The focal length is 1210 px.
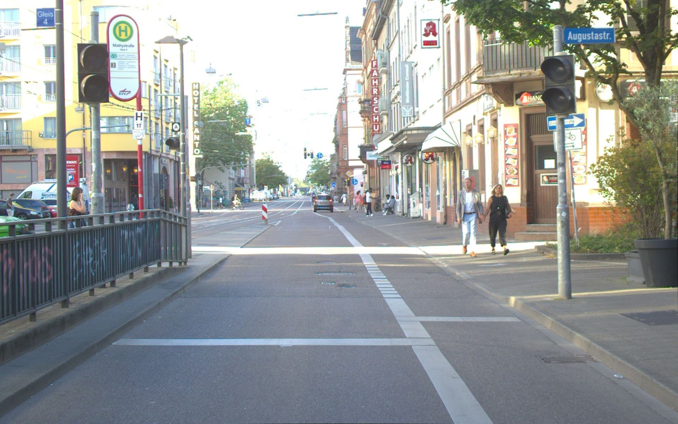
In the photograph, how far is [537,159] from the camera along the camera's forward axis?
104 ft

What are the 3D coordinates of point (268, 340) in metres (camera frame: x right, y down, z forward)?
(-0.68, 1.32, 12.18)

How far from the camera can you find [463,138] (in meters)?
41.5

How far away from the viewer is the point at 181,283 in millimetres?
18278

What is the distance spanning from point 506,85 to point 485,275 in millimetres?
10839

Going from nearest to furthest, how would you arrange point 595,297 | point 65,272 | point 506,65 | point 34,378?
point 34,378
point 65,272
point 595,297
point 506,65

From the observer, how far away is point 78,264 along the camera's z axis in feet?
42.8

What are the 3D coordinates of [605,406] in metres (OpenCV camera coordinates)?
(1.86, 1.36, 8.35)

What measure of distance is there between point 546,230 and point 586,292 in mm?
14631

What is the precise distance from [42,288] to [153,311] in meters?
2.86

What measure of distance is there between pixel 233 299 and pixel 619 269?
26.1 feet

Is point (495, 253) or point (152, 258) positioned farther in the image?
point (495, 253)

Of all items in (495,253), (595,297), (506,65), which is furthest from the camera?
(506,65)

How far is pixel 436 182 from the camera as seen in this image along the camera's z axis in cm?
5564

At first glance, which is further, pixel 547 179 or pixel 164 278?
pixel 547 179

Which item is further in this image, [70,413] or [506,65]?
[506,65]

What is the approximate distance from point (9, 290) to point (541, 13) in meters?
17.7

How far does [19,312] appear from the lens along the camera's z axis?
10592mm

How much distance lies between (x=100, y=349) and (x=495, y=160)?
2676cm

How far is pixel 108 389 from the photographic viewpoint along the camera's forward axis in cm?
911

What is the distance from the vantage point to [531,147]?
3183 centimetres

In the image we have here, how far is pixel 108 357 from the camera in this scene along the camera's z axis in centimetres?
1092

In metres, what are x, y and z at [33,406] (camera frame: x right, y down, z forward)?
(-2.10, 1.37, 8.37)
